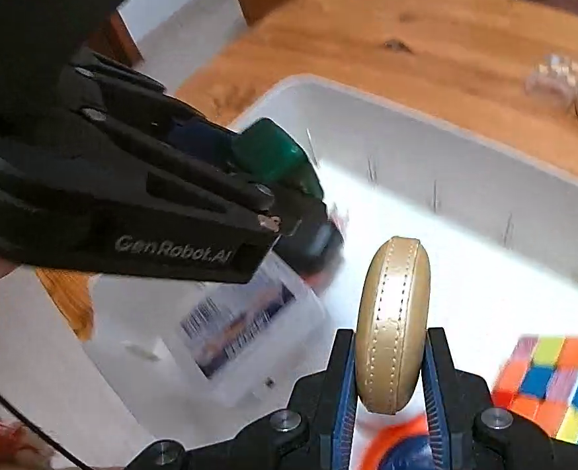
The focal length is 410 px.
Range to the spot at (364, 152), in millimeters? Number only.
298
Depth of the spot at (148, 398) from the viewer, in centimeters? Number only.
22.6
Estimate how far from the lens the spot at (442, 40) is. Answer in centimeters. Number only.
40.9
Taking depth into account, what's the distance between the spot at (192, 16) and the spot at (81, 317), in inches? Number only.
97.1
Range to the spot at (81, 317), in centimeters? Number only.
34.3
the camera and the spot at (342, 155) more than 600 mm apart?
no
